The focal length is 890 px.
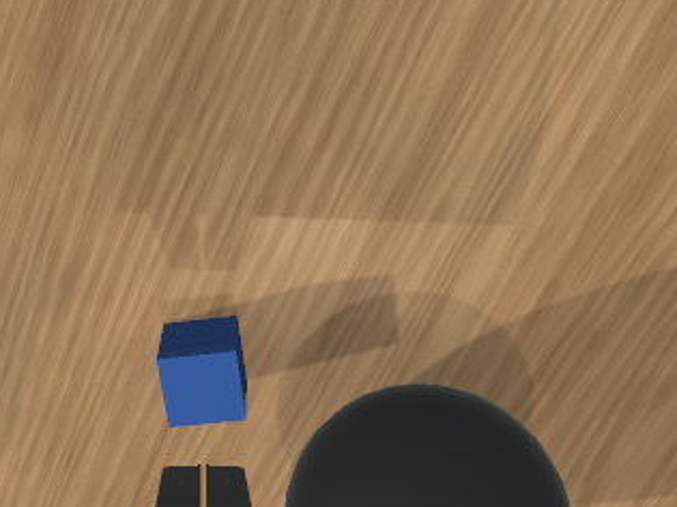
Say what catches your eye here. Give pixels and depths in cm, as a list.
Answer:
- cube [203,372]: 21.3 cm

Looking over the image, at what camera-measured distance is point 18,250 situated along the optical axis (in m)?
0.217

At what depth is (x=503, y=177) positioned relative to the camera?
0.222 meters

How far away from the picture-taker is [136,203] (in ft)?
0.707

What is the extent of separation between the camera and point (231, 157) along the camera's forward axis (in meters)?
0.214

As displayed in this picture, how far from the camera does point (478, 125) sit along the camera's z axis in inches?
8.52

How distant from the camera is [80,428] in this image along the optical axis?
238 millimetres

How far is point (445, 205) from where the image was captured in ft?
0.733
